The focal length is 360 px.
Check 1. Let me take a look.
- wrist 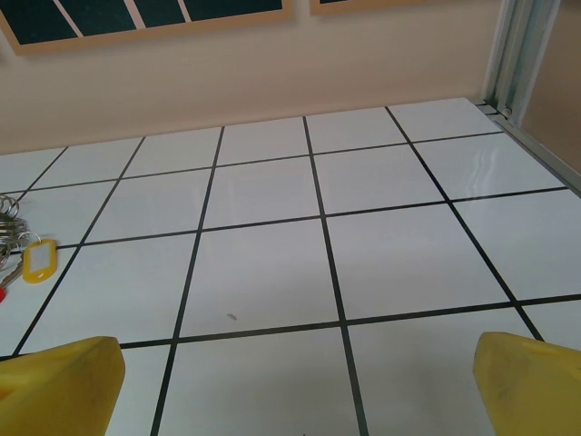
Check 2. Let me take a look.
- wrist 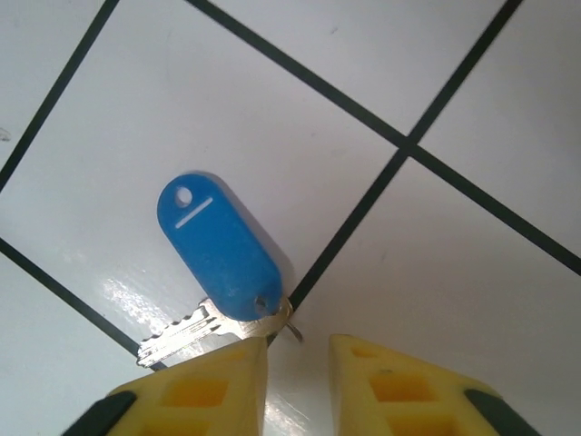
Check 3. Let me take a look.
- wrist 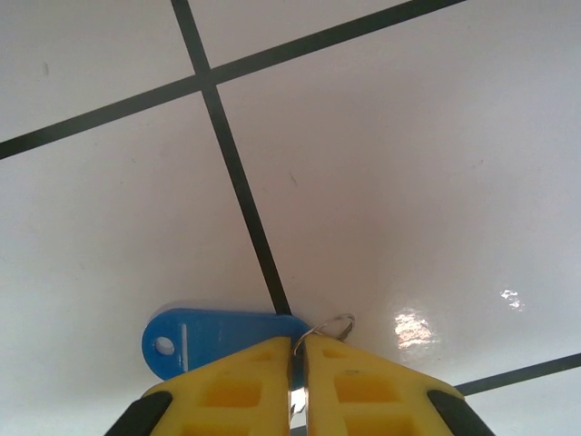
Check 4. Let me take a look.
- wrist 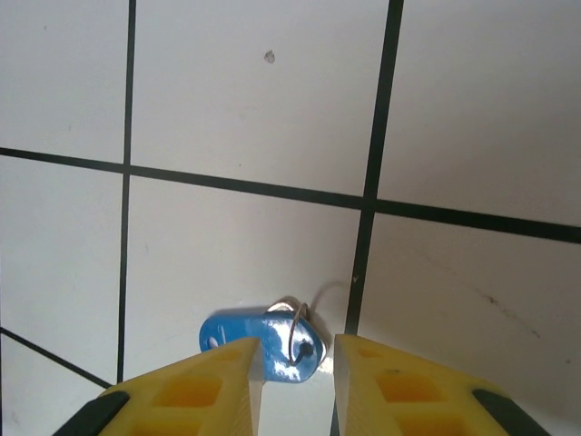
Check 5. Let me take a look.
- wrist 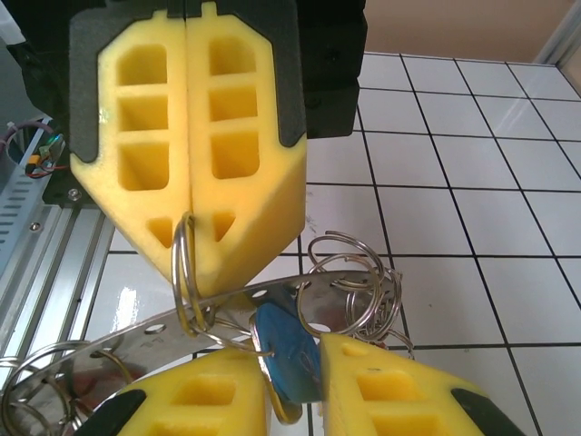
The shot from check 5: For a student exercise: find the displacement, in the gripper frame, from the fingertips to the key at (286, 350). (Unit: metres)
0.003 metres left, 0.005 metres up, 0.003 metres back
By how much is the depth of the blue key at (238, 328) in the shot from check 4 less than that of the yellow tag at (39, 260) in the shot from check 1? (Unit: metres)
0.156 metres
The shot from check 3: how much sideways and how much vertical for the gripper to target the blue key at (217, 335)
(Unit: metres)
0.022 metres left, 0.002 metres up
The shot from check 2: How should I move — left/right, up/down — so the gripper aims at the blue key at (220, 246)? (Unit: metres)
0.023 metres left, 0.019 metres up
